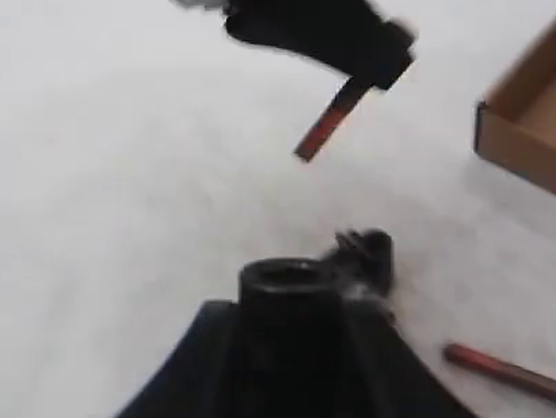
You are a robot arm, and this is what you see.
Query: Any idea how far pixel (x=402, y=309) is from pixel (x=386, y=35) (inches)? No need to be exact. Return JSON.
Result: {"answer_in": 6}
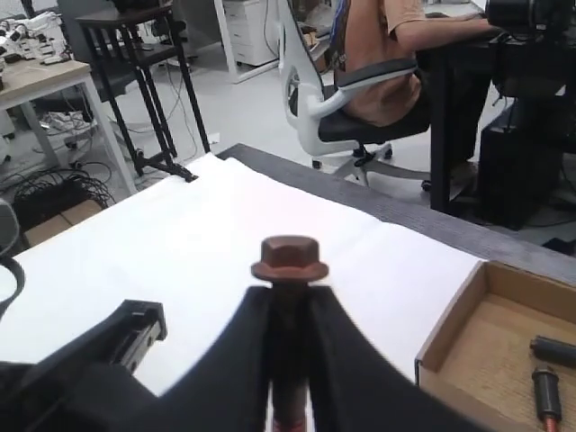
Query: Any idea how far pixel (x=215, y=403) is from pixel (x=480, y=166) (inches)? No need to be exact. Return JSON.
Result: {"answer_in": 66}
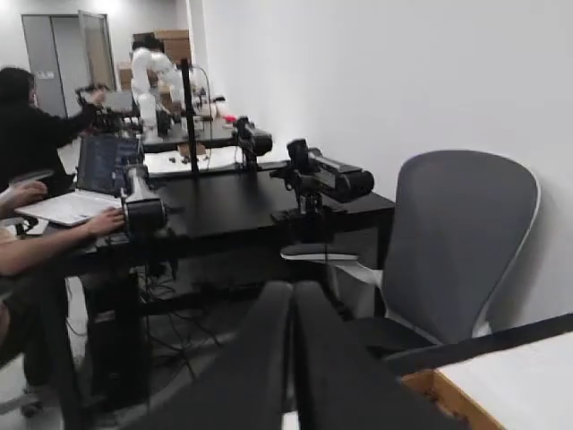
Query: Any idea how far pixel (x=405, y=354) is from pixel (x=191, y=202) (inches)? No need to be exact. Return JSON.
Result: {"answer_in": 42}
